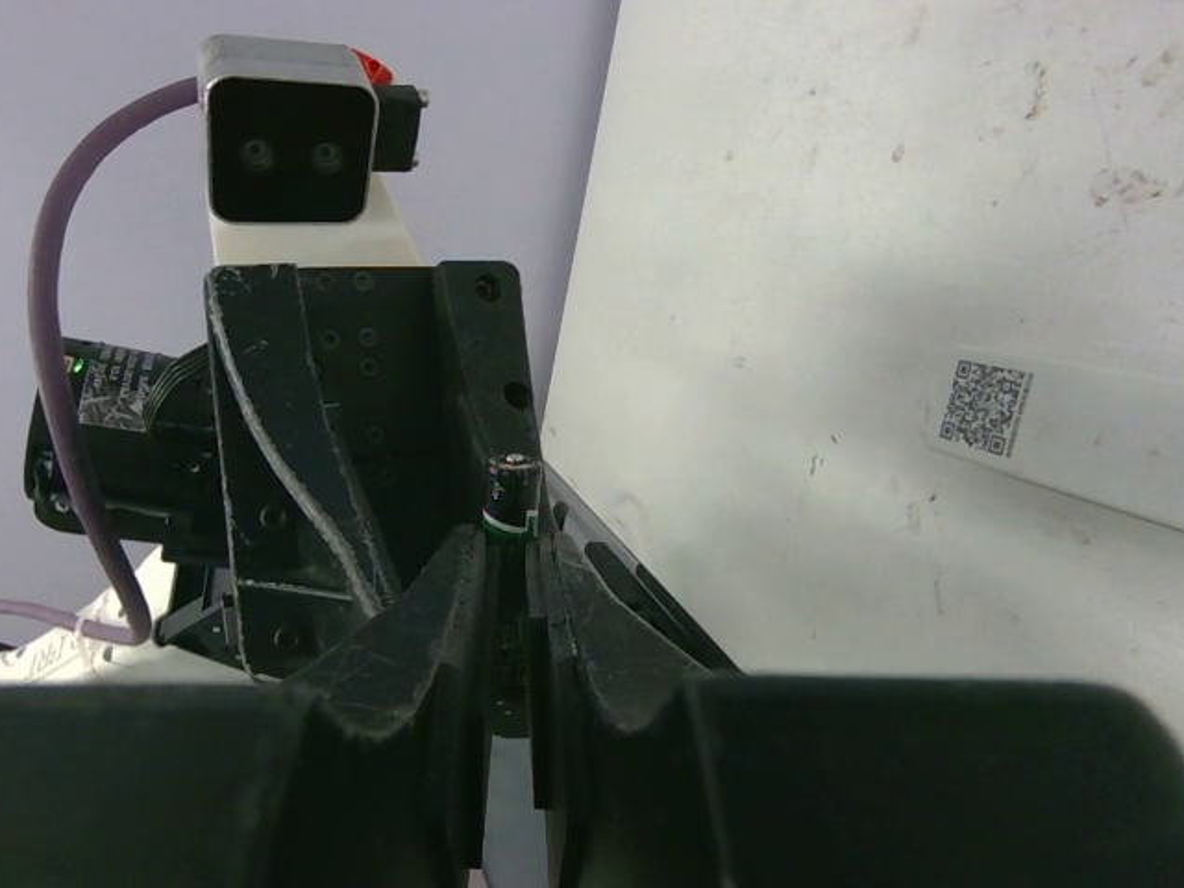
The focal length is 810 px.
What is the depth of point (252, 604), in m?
0.19
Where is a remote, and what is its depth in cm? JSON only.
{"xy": [1120, 454], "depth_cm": 20.1}
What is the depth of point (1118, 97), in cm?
23.2
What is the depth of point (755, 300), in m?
0.41
